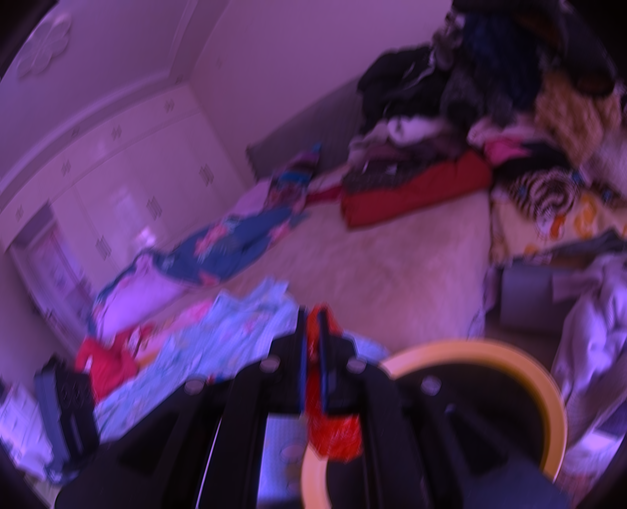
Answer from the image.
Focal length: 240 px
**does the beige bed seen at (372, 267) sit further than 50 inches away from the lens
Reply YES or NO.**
NO.

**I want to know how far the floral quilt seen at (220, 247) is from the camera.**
40.5 inches.

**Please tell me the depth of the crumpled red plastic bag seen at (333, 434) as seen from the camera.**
4.6 inches.

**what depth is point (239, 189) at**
122.6 inches.

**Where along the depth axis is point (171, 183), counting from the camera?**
99.4 inches.

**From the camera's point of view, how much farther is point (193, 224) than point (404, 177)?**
80.8 inches.

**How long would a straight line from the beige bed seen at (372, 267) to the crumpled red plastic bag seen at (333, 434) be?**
17.6 inches.

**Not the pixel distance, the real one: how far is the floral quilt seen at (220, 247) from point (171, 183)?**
85.9 inches.

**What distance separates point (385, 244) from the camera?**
23.3 inches.

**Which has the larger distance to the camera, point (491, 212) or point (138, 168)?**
Point (138, 168).

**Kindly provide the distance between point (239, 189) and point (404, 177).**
111.1 inches.

